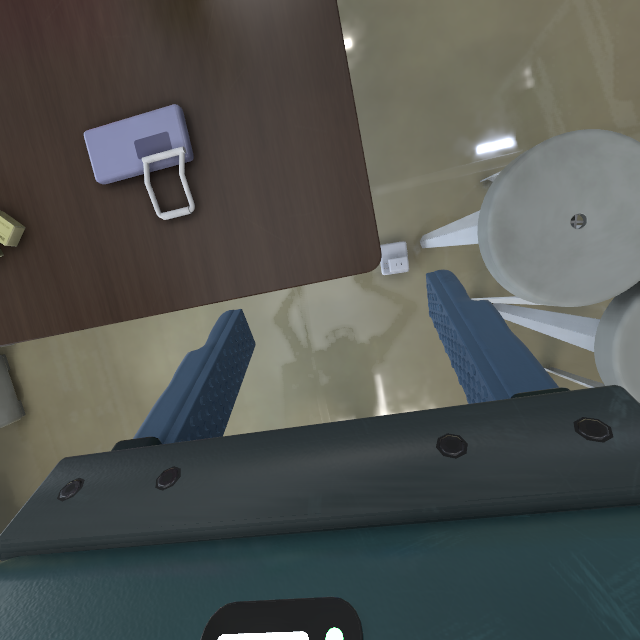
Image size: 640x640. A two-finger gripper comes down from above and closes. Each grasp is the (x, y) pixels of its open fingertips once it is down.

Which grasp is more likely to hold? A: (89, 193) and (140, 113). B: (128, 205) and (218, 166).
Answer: B

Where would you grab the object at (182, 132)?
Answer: [[119, 114], [141, 202]]

